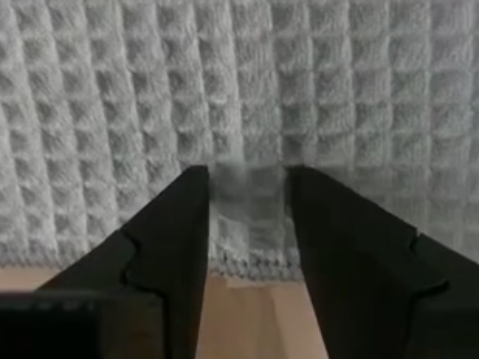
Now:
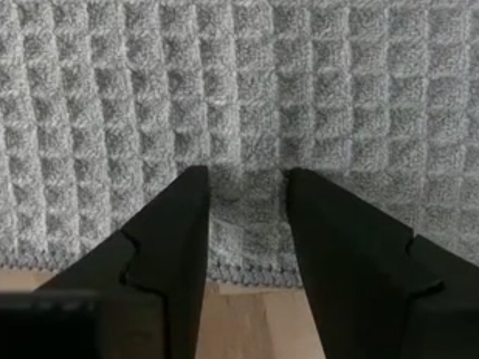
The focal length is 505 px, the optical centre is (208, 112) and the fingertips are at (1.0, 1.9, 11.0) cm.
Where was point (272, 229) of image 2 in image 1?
[277, 225]
